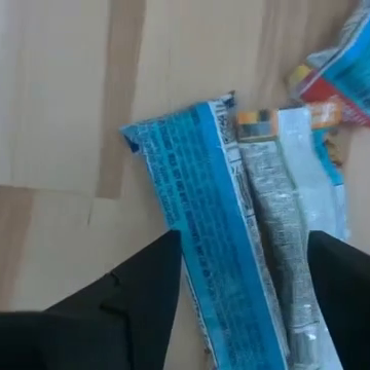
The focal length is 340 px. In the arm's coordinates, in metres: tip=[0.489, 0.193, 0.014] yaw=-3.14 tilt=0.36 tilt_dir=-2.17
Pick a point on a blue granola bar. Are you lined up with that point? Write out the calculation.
Blue granola bar: pixel (218, 242)
Going straight down, the gripper lands at: (245, 242)
Offset right in the picture ≈ -0.009 m
Offset up in the picture ≈ 0.000 m
Picture right, in the arm's axes = (cos(yaw), sin(yaw)) = (cos(-3.14), sin(-3.14)) = (-1.000, -0.002)
Picture up, in the arm's axes = (-sin(yaw), cos(yaw)) = (0.002, -1.000)
Move = offset right * picture right + offset up * picture up = -0.009 * (-1.000, -0.002) + 0.000 * (0.002, -1.000) = (0.009, 0.000) m
New position = tip + move = (0.489, 0.193) + (0.009, 0.000) = (0.498, 0.193) m
Distance to move = sqrt(0.009^2 + 0.000^2) = 0.009 m
Lined up (within 0.02 m)? 0.009 < 0.02, so yes
